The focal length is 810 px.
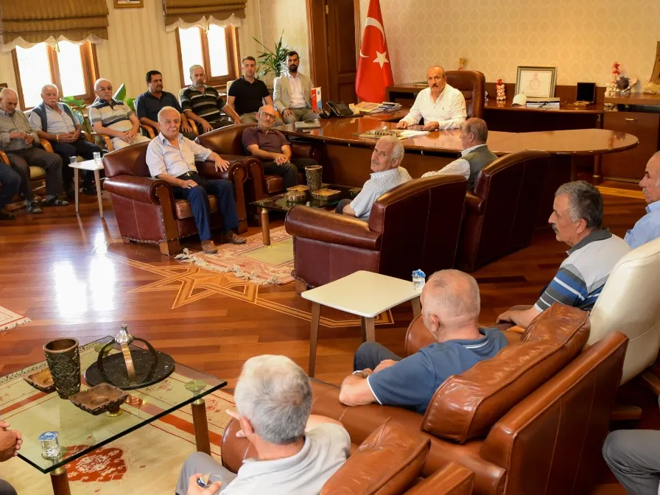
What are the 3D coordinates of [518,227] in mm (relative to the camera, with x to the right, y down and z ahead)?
(1415, -143, 6104)

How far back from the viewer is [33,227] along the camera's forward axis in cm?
756

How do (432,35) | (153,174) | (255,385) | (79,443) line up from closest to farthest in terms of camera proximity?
(255,385) → (79,443) → (153,174) → (432,35)

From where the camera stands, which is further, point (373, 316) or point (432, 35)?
point (432, 35)

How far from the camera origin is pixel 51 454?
2.87 metres

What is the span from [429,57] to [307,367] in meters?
6.57

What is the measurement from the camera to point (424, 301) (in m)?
2.79

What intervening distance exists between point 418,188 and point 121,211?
2978 mm

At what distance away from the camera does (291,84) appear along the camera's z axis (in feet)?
30.6

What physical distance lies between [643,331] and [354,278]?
1.51 metres

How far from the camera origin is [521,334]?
331 cm

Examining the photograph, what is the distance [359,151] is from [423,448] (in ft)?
18.1

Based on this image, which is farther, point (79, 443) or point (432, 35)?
point (432, 35)

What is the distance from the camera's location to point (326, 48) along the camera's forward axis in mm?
11380

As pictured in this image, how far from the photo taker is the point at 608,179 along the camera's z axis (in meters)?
8.18

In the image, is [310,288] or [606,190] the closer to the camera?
[310,288]

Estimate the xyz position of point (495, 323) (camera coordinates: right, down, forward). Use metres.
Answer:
(0.95, 0.44, 4.66)

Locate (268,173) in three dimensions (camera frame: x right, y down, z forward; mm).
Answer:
(-568, -680, 7576)

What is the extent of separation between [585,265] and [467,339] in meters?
0.99

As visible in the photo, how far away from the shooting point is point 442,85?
7592 mm

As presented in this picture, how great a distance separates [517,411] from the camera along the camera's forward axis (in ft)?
7.78

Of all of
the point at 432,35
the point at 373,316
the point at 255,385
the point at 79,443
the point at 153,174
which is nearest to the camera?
the point at 255,385

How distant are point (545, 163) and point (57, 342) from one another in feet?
13.0
